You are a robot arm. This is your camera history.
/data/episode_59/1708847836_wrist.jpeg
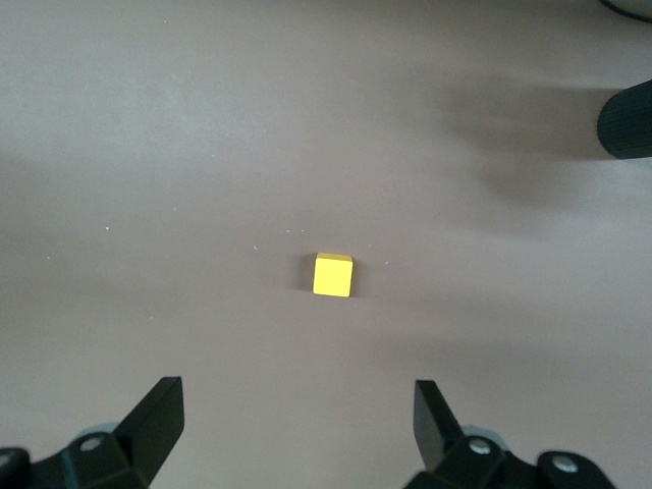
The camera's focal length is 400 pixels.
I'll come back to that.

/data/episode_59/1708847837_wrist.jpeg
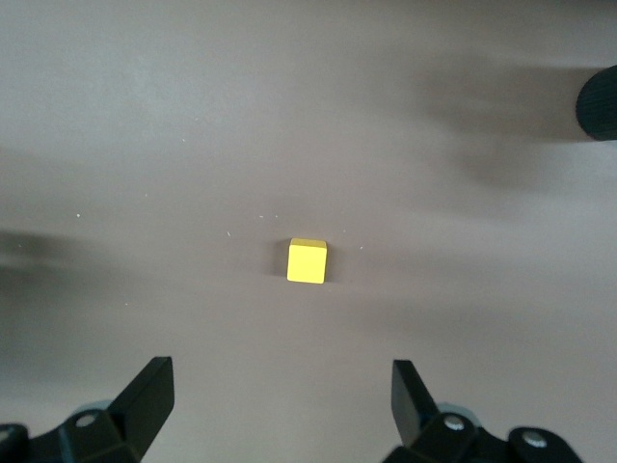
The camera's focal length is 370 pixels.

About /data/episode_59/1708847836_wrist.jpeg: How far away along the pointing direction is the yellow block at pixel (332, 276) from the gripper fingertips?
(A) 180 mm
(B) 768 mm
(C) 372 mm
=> C
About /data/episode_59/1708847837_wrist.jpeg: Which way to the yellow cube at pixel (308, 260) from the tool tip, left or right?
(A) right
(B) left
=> A
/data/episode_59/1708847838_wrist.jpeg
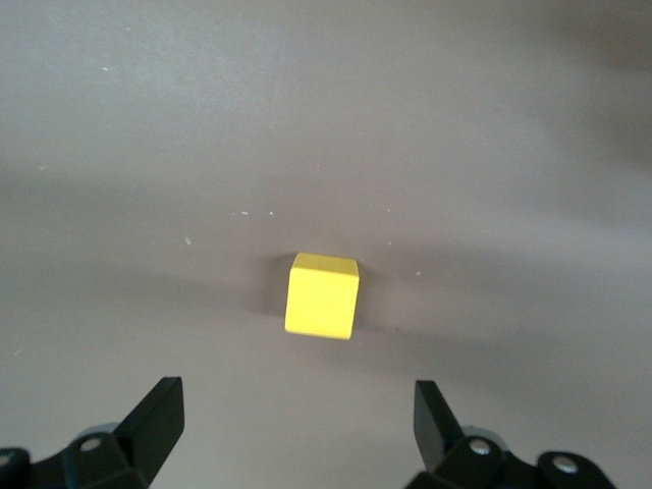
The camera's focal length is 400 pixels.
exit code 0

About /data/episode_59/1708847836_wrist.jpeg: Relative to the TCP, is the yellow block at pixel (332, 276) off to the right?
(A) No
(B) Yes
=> B
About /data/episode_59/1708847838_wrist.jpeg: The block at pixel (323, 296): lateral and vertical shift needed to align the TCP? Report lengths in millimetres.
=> Right: 8 mm and up: 9 mm
